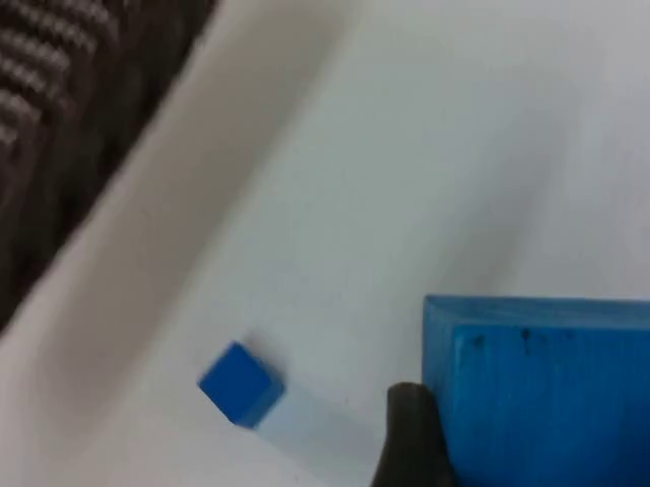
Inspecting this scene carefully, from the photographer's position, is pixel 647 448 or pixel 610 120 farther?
pixel 610 120

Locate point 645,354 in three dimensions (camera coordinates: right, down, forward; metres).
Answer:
(0.046, 0.013, 0.089)

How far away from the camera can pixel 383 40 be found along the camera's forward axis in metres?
0.402

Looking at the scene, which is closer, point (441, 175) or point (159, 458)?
point (159, 458)

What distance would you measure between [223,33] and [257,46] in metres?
0.027

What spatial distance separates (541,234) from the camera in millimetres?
342

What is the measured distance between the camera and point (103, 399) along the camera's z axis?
1.143 feet

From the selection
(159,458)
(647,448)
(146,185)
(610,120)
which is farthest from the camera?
(146,185)

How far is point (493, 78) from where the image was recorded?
0.380 m

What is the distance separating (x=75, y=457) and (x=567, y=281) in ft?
0.922

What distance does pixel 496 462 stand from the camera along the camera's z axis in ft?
0.294

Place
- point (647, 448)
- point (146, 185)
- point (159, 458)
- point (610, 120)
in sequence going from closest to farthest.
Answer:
point (647, 448)
point (159, 458)
point (610, 120)
point (146, 185)

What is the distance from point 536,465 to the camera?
89 mm

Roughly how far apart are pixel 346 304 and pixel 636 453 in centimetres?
26.0

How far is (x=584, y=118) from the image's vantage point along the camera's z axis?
36.2 cm

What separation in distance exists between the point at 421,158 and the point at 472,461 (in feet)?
0.969

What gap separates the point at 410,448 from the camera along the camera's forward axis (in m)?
0.090

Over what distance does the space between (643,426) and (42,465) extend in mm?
333

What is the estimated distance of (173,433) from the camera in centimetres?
33.6

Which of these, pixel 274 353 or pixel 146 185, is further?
pixel 146 185

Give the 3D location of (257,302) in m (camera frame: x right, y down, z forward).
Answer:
(-0.038, 0.024, 0.354)

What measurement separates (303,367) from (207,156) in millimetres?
150

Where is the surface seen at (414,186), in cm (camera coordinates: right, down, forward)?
(5.3, -4.4, 36.4)
